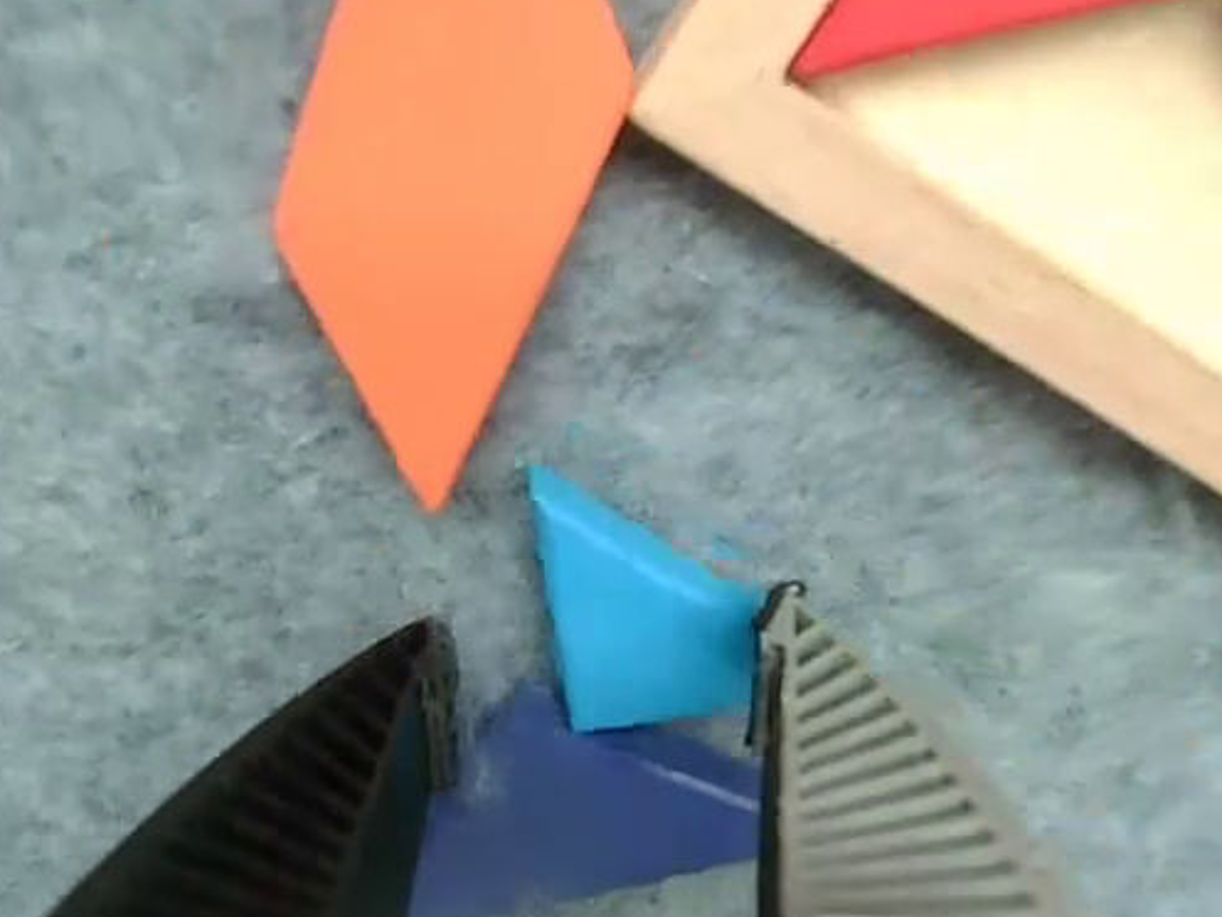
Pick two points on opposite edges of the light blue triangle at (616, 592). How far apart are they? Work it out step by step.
Actual size ≈ 2.0 cm
Edges: (547, 602), (723, 578)
Apparent size = √((723 − 547)² + (602 − 578)²) = 178 px
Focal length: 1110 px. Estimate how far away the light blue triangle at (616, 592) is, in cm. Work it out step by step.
Depth = focal length × actual size ÷ apparent size = 1110 × 2.0 ÷ 178 = 12.5 cm
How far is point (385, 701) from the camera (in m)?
0.12
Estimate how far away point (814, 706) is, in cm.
10.4
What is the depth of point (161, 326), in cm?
11.7
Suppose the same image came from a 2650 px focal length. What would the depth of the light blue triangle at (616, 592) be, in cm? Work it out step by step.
Depth = focal length × actual size ÷ apparent size = 2650 × 2.0 ÷ 178 = 29.8 cm
